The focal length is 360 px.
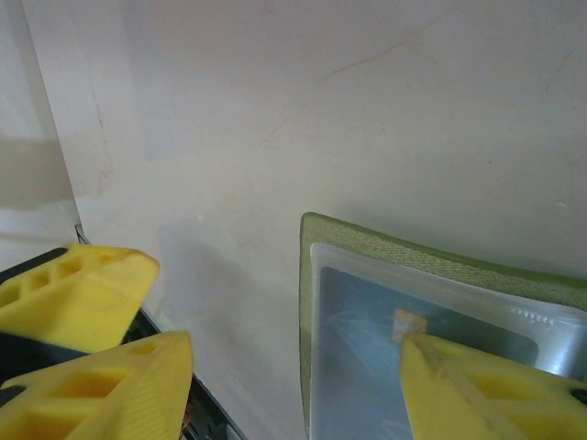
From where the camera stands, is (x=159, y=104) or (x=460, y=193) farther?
(x=159, y=104)

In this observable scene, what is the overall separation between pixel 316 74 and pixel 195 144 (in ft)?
0.309

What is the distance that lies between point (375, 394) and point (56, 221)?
1.849 feet

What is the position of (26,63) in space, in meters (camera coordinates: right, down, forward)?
(-0.330, -0.195, 0.444)

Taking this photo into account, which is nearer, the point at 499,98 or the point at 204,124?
the point at 499,98

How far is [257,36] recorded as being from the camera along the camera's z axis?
0.427 ft

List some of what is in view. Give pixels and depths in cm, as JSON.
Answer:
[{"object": "blue card", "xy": [368, 320], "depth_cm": 10.5}]

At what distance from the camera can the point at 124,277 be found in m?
0.150

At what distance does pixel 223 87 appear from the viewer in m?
0.155

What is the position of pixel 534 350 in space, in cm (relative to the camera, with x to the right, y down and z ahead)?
(5.2, 2.8, 7.6)

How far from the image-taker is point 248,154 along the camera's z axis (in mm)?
156

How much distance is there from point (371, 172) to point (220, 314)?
0.515 ft

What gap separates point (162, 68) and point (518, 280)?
19.0 centimetres

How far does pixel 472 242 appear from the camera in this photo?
9.2 cm

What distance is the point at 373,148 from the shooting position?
0.351ft

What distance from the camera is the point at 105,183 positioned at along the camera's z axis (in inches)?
13.71

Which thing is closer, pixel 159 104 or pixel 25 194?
pixel 159 104

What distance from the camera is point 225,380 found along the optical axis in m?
0.260
